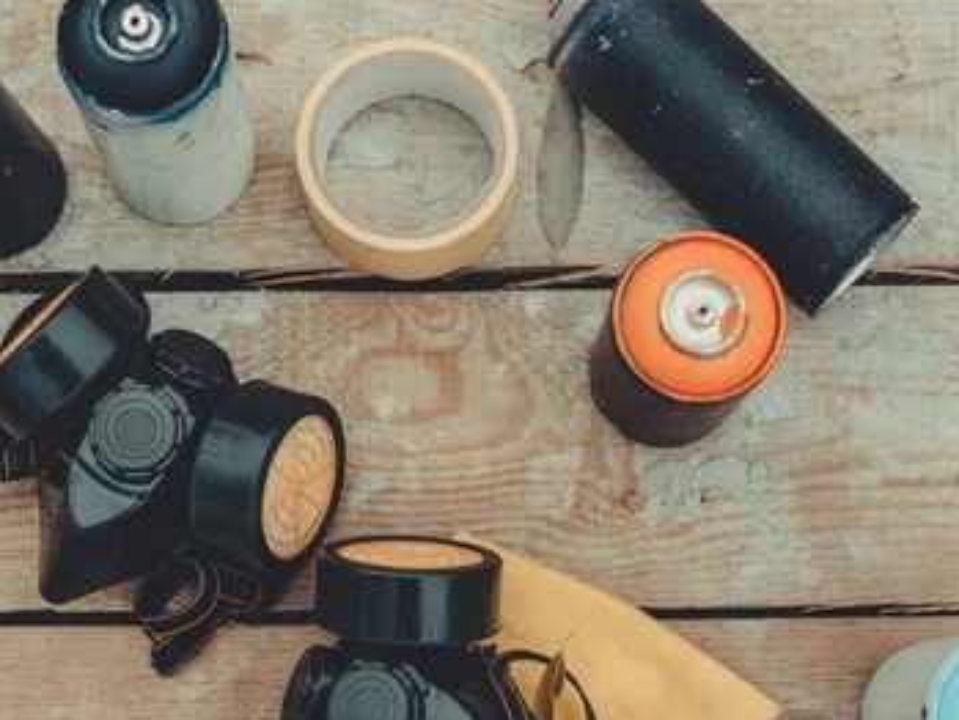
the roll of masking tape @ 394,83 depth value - 34.4in
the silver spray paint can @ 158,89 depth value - 30.2in
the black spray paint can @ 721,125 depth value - 33.2in
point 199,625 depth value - 33.6in
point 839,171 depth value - 33.2in
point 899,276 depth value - 35.2in
